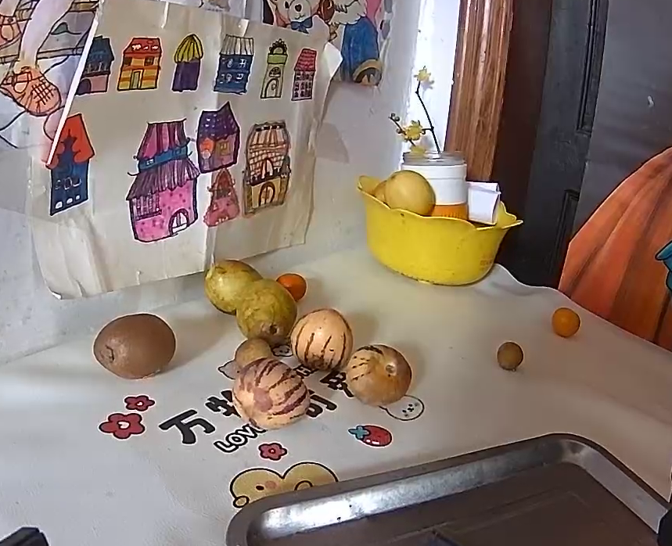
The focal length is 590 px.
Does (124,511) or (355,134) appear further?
(355,134)

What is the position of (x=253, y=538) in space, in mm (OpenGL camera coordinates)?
(-42, -141, -284)

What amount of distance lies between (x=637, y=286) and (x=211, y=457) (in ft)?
2.71

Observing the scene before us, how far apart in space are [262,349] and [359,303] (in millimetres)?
194

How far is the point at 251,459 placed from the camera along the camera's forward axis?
360 millimetres

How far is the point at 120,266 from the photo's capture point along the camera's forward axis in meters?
0.48

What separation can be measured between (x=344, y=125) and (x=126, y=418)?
0.48 meters

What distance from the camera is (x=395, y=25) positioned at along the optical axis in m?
0.76

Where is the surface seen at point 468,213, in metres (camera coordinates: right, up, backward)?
(0.175, 0.081, -0.752)

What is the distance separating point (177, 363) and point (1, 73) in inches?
10.71

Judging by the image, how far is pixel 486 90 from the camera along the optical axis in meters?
0.77

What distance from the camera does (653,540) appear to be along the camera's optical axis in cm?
33.0

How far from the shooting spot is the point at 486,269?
0.73 m

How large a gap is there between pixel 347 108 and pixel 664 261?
580mm

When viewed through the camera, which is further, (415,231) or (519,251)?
(519,251)

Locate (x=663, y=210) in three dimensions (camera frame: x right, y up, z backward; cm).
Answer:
(54.6, 12.8, -85.8)

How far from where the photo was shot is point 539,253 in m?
1.00

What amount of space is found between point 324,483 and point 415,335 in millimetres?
257

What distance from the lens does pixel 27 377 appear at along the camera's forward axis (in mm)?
399

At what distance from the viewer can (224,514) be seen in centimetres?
30.7

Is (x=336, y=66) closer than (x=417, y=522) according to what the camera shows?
No

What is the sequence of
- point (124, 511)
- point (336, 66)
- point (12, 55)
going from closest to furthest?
point (124, 511), point (12, 55), point (336, 66)

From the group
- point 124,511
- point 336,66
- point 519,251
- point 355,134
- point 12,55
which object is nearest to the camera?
point 124,511
